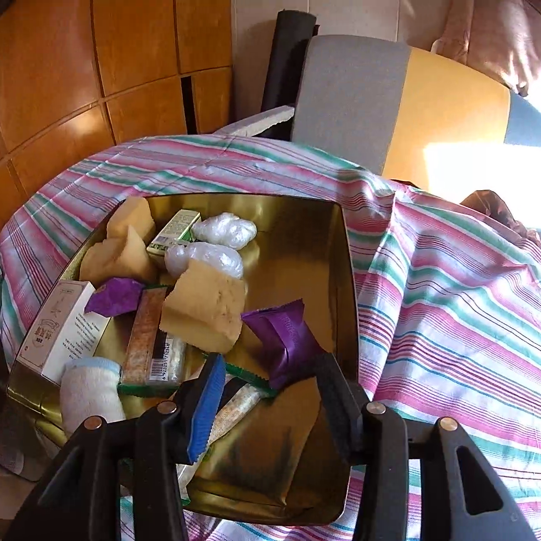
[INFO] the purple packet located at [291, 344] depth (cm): 17.6
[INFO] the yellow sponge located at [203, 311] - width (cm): 5.7
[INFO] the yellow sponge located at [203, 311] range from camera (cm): 17.8
